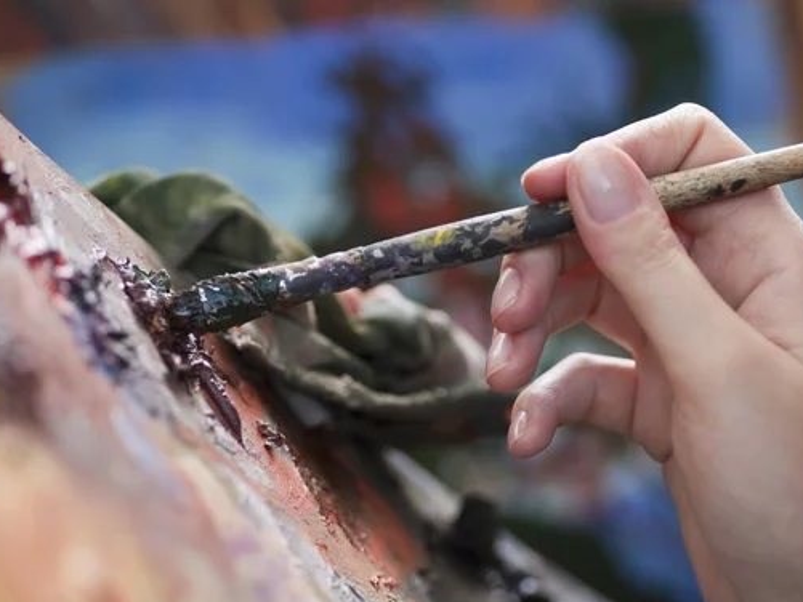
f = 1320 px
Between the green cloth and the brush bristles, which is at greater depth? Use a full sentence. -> Of the green cloth and the brush bristles, the more distant from the viewpoint is the green cloth.
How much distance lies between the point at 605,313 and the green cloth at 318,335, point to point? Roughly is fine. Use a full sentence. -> From the point at 605,313 to the green cloth at 318,335 it is 88 mm.
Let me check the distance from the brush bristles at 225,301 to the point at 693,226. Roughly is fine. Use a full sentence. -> The point at 693,226 lies at a distance from the brush bristles at 225,301 of about 133 mm.
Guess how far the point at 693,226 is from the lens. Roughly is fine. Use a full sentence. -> From where the picture was taken, the point at 693,226 is about 372 mm away.
